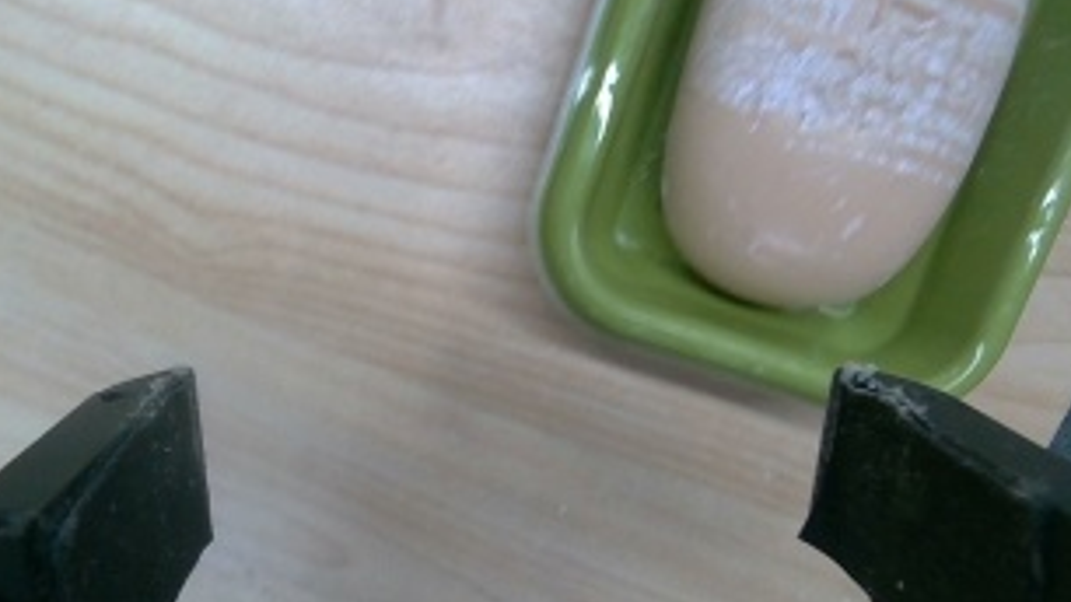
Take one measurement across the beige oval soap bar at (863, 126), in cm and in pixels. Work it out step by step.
Physical size ≈ 5.3 cm
Endpoints: (685, 82), (970, 153)
Size in the image = √((970 - 685)² + (153 - 82)²) = 294 px
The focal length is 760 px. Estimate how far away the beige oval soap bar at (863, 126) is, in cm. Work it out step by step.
Depth = focal length × physical size / size in the image = 760 × 5.3 / 294 = 13.7 cm
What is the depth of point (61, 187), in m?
0.171
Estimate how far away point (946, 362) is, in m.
0.138
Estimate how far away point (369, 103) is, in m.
0.168
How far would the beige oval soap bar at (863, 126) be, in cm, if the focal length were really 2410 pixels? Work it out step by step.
Depth = focal length × physical size / size in the image = 2410 × 5.3 / 294 = 43.4 cm
